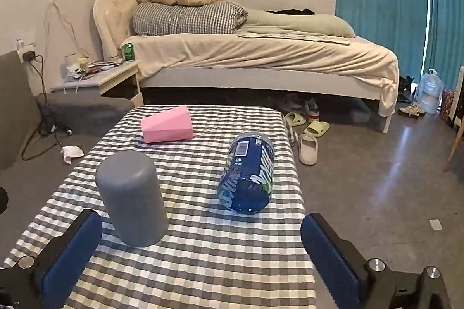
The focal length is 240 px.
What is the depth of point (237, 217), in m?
0.30
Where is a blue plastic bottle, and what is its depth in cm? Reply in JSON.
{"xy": [244, 189], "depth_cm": 27.9}
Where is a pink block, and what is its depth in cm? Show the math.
Location: (171, 125)
Edges: (142, 129), (191, 121)
Apparent span = √((191 − 142)² + (129 − 121)²) = 50 px
Physical span ≈ 9.5 cm
Distance = focal length × physical span / apparent span = 240 × 9.5 / 50 = 45.6 cm
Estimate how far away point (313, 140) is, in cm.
132.1
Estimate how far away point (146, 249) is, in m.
0.26
